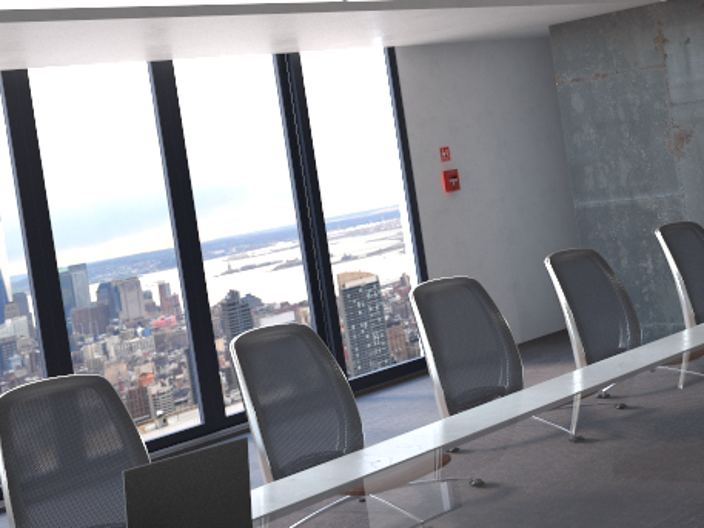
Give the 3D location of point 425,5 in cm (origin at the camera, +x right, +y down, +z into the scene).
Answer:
(44, -153, 802)

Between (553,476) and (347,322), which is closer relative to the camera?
(553,476)

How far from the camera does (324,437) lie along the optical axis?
486cm

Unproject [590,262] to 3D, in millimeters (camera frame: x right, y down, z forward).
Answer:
(1093, -9, 6289)

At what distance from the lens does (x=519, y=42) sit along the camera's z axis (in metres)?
11.8

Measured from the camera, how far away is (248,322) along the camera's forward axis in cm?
950

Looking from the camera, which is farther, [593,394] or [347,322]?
[347,322]

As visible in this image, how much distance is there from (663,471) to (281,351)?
1.57m

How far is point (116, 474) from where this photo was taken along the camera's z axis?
428 centimetres

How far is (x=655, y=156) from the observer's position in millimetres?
10167

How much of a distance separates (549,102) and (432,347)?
22.7 feet

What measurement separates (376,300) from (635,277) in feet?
6.50

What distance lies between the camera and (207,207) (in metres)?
9.28

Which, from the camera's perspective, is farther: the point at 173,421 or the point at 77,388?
the point at 173,421

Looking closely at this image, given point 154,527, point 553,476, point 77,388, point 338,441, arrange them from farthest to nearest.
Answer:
point 338,441 > point 77,388 > point 553,476 > point 154,527

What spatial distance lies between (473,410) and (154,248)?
4.35 metres

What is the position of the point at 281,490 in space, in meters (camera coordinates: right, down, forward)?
(-0.22, 0.69, 4.19)

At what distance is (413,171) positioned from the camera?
10.7m

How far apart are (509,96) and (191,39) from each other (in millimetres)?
4484

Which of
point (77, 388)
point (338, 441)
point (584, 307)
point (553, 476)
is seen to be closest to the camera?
point (553, 476)

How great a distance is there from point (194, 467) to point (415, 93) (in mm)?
7513

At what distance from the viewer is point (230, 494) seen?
142 inches

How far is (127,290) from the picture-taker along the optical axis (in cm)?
876
